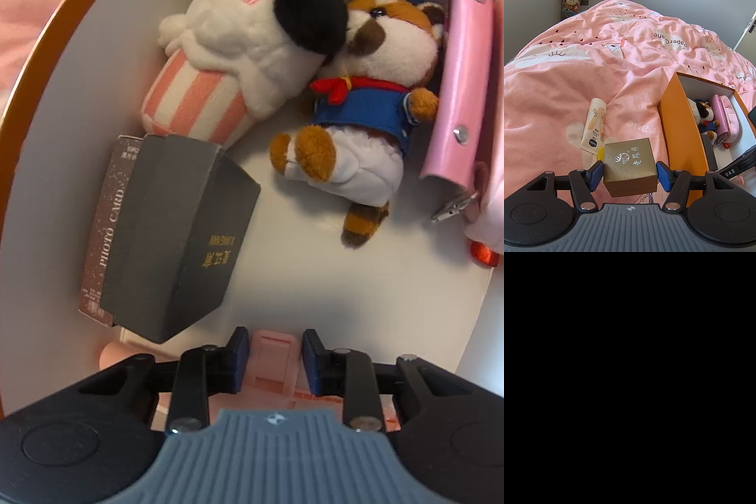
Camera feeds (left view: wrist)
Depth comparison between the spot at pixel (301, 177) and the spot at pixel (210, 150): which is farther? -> The spot at pixel (301, 177)
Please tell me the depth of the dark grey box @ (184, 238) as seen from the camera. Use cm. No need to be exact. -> 10 centimeters
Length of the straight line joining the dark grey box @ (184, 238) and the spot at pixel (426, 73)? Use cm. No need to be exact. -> 12 centimeters
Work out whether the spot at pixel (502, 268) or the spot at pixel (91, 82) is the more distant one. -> The spot at pixel (502, 268)
